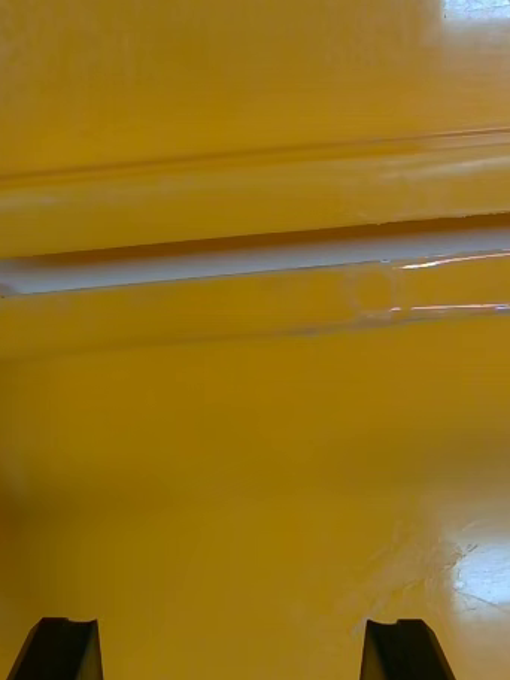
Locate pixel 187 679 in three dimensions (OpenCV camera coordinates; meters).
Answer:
(-0.029, 0.143, 0.243)

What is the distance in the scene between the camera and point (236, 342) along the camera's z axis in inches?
8.06

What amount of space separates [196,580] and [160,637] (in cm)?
3.1

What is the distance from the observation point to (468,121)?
19.0 centimetres

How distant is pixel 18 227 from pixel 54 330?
0.024 meters

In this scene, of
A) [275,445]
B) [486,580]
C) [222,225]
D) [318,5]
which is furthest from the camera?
[486,580]

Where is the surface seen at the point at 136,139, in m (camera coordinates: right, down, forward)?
(-0.038, -0.063, 0.186)

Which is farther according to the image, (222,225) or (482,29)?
(482,29)

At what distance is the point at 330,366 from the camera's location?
20.9cm

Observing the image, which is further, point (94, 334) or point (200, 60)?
point (200, 60)

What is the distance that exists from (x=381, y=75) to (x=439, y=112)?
0.87 inches

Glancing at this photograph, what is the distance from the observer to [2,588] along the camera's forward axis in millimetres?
227

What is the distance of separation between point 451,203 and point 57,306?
0.092 metres

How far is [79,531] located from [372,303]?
151mm

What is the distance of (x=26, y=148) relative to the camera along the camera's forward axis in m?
0.185

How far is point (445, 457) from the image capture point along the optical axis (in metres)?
0.221

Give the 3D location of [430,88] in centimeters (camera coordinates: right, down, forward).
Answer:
(5.5, -7.9, 18.7)

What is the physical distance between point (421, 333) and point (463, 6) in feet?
0.336

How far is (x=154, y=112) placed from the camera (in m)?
0.184

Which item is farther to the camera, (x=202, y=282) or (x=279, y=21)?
(x=279, y=21)

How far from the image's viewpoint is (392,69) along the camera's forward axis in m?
0.184

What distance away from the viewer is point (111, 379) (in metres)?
0.206

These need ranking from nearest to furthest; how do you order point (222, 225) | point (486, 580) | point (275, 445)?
1. point (222, 225)
2. point (275, 445)
3. point (486, 580)
